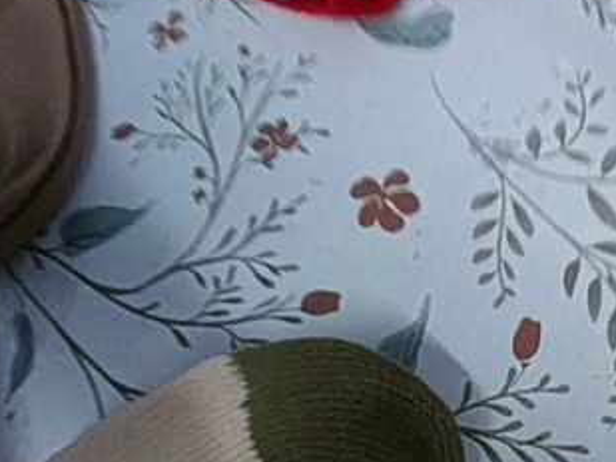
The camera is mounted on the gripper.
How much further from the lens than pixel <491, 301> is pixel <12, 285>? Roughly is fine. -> 4 cm
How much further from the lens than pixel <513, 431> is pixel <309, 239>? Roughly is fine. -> 3 cm
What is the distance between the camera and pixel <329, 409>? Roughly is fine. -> 13 cm
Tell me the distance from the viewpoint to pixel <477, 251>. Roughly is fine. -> 15 cm
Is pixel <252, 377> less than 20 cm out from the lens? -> Yes
